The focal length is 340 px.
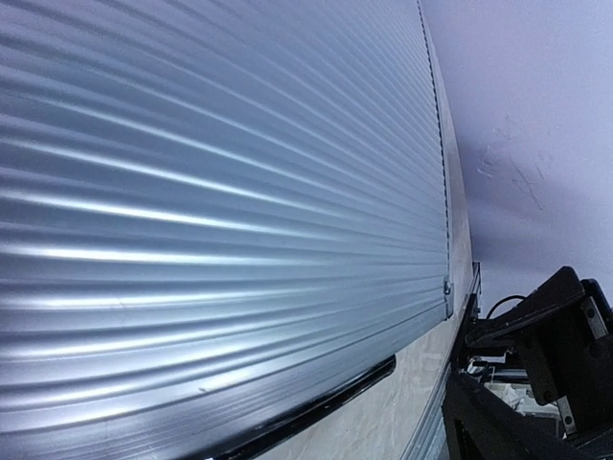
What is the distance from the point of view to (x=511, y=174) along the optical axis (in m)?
0.575

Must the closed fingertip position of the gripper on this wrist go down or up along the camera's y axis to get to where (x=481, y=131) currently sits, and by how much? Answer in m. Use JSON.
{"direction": "up", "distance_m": 0.243}

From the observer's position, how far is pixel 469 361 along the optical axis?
1.544ft

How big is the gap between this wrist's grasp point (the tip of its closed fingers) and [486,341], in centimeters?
11.2

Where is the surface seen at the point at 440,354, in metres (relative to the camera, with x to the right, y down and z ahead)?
(0.161, 0.149, 0.371)

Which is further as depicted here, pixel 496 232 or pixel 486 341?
pixel 496 232

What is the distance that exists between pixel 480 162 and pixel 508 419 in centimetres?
64.2

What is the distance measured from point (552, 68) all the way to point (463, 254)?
0.389 metres

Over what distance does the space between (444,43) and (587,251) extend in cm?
50.6

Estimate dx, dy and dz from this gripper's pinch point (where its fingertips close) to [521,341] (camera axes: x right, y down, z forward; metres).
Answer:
(0.144, 0.024, 0.095)

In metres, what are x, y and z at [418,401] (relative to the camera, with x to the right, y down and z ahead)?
(0.113, 0.173, 0.303)

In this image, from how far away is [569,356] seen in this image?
6.15 inches

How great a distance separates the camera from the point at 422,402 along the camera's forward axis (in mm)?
316

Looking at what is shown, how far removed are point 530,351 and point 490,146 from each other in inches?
20.15

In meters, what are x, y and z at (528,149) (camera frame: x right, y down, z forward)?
(0.422, -0.155, 0.540)

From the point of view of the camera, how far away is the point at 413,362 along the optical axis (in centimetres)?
28.9

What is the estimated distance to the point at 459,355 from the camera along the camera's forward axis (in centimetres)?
42.7

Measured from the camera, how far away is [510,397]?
0.738 m

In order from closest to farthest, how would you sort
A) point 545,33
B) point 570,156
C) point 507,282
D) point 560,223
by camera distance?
point 545,33, point 570,156, point 560,223, point 507,282

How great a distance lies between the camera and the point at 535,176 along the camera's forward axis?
549mm

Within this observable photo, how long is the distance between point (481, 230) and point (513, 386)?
17.15 inches

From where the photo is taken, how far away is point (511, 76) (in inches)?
19.79

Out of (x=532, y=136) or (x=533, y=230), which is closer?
(x=532, y=136)

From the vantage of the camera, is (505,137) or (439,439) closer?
(439,439)

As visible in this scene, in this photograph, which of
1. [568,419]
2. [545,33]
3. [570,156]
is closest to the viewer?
[568,419]

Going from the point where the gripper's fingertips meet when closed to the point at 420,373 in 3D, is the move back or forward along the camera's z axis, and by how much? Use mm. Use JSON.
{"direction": "forward", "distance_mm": 212}

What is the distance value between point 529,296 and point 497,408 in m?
0.118
